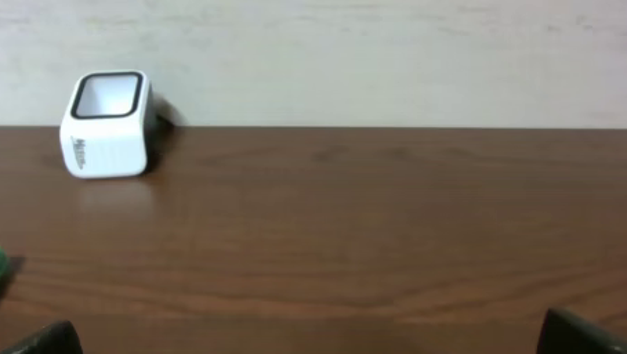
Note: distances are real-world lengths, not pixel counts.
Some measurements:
> The spot at x=187, y=268 to the spot at x=504, y=314, how far?
about 0.246 metres
> What is the distance between the camera and the spot at x=441, y=119?
about 0.611 metres
> At what distance from the camera does the spot at x=504, y=314 appear?
about 0.321 metres
> Which is closer to the camera if you compare the spot at x=352, y=249 and the spot at x=470, y=90?
the spot at x=352, y=249
> i need the depth for the spot at x=227, y=130
about 0.611 metres
